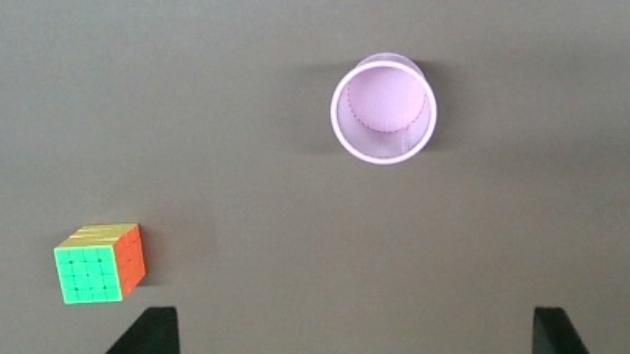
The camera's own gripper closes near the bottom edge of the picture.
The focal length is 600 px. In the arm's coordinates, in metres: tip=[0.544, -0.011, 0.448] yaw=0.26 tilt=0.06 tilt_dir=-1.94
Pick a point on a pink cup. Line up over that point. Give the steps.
Pink cup: pixel (384, 107)
Spot straight below the gripper: (399, 121)
Offset right in the picture ≈ -0.015 m
Offset up in the picture ≈ 0.013 m
Picture right, in the arm's axes = (cos(yaw), sin(yaw)) = (cos(0.26), sin(0.26)) = (0.966, 0.257)
Picture up, in the arm's axes = (-sin(yaw), cos(yaw)) = (-0.257, 0.966)
Move = offset right × picture right + offset up × picture up = -0.015 × (0.966, 0.257) + 0.013 × (-0.257, 0.966) = (-0.018, 0.009) m
Goal = tip + move = (0.544, -0.011) + (-0.018, 0.009) = (0.526, -0.002) m
Distance to move = √((-0.018)² + 0.009²) = 0.02012 m
Lined up already (within 0.02 m)? 0.02012 ≥ 0.02, so no
